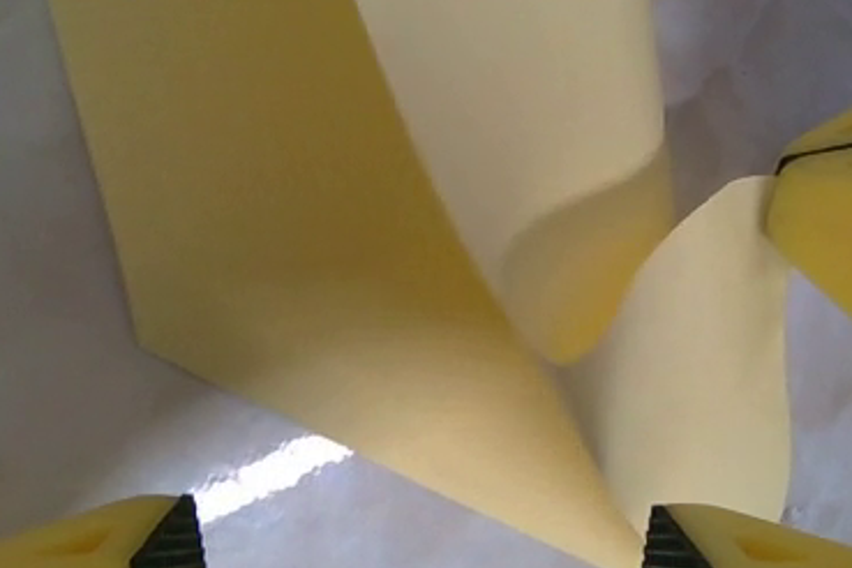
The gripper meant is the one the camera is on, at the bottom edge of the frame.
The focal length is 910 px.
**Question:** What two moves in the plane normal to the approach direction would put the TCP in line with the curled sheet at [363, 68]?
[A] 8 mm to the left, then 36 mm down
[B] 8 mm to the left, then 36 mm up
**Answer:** B

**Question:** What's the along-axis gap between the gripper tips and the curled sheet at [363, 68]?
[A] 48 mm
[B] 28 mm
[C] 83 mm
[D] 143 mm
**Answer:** A

